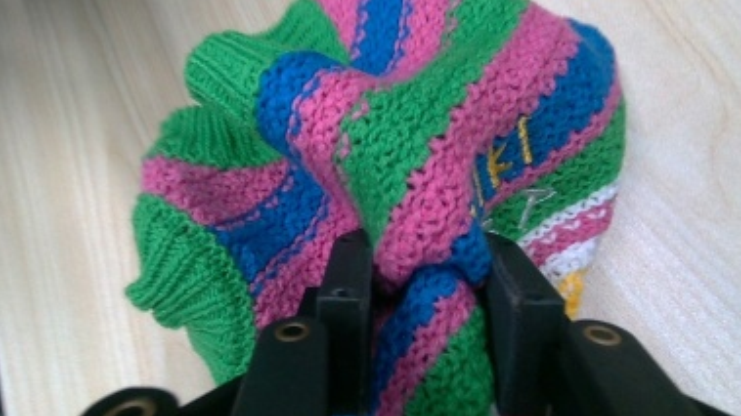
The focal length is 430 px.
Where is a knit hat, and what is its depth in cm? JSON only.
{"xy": [411, 120], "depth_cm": 7.8}
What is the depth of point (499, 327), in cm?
7.4
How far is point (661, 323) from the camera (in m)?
0.113
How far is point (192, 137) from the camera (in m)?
0.103
